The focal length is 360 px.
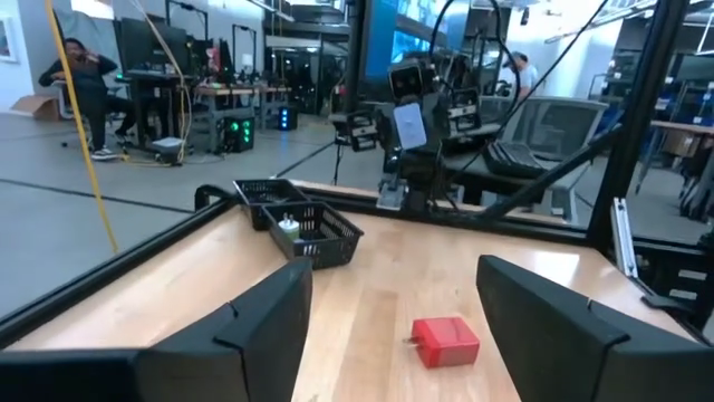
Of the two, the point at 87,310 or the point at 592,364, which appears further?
the point at 87,310

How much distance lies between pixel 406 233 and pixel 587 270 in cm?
31.4

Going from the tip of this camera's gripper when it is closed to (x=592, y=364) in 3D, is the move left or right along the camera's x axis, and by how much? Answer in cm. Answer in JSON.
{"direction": "right", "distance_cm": 3.0}

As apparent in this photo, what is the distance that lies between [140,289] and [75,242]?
2.301m

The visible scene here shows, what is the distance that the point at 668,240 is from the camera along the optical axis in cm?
72.7

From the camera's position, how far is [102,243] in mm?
2213

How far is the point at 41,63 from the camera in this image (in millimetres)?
5193

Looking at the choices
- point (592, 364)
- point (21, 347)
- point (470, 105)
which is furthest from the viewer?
point (470, 105)

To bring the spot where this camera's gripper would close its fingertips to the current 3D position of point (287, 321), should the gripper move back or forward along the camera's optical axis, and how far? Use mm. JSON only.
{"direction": "back", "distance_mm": 30}

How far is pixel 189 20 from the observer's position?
15.471 feet

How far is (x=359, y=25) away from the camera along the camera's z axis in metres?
1.082

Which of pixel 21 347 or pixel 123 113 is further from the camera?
pixel 123 113

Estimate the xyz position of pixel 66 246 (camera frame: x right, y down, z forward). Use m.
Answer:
(-1.755, 0.249, 2.135)

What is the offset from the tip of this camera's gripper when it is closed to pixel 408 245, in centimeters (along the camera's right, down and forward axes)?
(7.6, 5.2, 52.7)

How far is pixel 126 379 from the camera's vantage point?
0.035m

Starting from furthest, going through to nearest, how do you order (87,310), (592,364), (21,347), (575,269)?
(575,269) > (87,310) > (21,347) > (592,364)

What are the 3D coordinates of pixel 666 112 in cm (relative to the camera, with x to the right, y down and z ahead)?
(372.3, -112.0, 433.5)

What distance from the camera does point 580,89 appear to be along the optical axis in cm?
451.2

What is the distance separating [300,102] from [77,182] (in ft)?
10.764

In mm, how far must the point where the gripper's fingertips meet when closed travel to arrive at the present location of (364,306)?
357

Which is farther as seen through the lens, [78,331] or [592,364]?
[78,331]

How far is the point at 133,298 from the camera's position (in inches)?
16.31

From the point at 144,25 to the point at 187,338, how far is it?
4.873 meters

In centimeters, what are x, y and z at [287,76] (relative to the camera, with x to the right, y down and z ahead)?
(-111.5, -196.4, 553.0)

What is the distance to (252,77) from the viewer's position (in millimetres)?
5115

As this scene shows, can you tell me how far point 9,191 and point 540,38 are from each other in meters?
5.670

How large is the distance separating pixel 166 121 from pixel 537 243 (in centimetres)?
462.6
